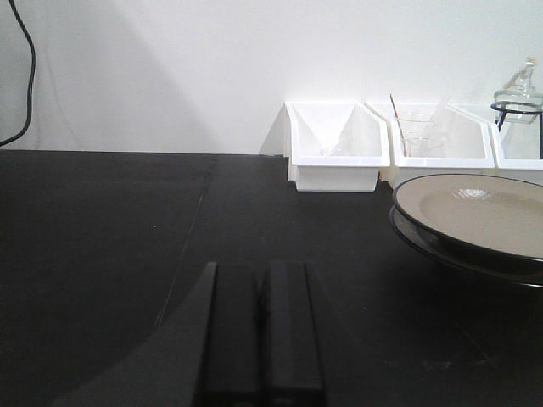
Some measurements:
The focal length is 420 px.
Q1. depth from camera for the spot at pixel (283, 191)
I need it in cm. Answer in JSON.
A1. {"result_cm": 69.0}

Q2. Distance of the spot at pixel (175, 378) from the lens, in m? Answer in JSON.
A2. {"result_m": 0.068}

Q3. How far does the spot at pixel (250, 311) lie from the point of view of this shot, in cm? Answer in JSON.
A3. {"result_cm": 9.3}

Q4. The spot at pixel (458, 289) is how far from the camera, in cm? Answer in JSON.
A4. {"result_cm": 44.9}

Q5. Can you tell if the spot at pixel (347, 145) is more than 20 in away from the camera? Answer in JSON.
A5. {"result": true}

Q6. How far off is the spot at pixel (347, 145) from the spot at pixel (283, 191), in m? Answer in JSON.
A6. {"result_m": 0.210}

